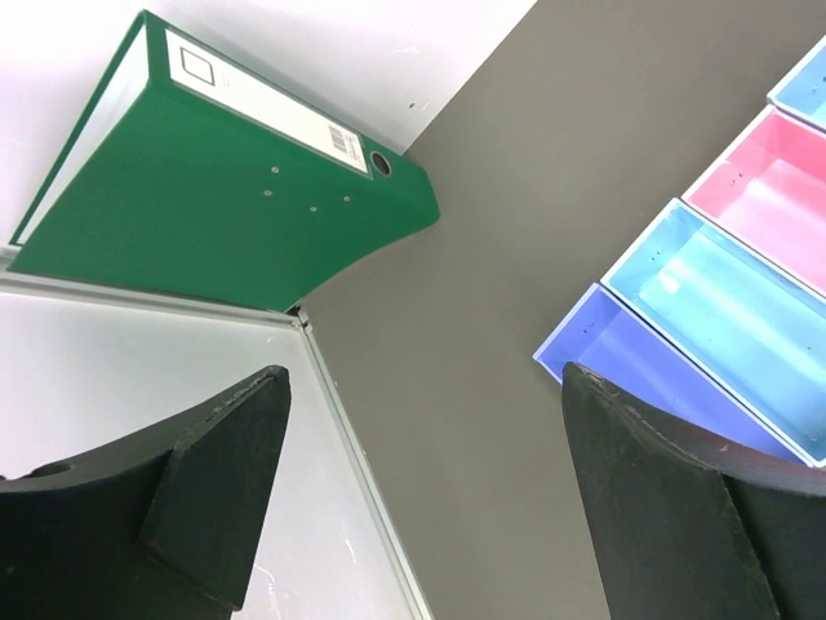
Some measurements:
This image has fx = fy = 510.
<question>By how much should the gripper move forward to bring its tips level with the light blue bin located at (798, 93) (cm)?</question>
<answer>about 23.1 centimeters</answer>
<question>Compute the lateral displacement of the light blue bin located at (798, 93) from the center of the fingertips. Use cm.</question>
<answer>right: 23.8 centimeters</answer>
